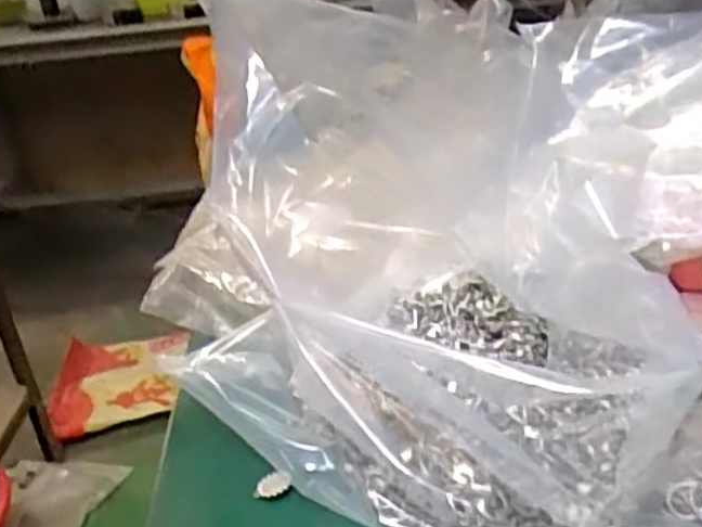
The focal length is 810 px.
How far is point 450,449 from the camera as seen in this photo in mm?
423

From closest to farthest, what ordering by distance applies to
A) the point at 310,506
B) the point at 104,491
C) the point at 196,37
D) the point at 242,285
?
the point at 310,506
the point at 242,285
the point at 196,37
the point at 104,491

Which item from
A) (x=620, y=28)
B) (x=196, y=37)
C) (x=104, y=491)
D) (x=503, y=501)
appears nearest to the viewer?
(x=503, y=501)

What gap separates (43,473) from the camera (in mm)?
1655

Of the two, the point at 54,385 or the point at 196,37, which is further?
the point at 54,385

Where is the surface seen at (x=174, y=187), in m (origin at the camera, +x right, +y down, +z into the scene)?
(-0.537, -0.233, 2.548)

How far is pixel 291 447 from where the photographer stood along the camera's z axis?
0.47 meters

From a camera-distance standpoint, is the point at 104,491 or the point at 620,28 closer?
the point at 620,28

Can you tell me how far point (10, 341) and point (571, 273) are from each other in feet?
5.21

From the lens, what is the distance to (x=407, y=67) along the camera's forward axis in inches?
42.29

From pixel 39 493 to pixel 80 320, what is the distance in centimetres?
74.5

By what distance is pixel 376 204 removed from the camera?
943mm

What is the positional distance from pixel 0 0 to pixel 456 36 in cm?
206.1

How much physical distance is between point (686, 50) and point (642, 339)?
0.24 m

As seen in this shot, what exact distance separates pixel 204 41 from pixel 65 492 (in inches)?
34.75

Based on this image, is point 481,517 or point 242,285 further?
point 242,285

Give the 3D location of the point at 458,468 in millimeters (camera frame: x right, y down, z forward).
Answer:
(57, 108, 418)

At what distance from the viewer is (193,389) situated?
51.1 centimetres

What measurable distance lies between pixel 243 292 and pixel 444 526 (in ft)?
0.87

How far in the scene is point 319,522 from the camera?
443 millimetres

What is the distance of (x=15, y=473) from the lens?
167.3 cm

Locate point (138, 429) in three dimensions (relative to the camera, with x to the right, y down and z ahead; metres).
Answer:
(-0.443, 0.350, 1.718)

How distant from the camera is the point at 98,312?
2.23m
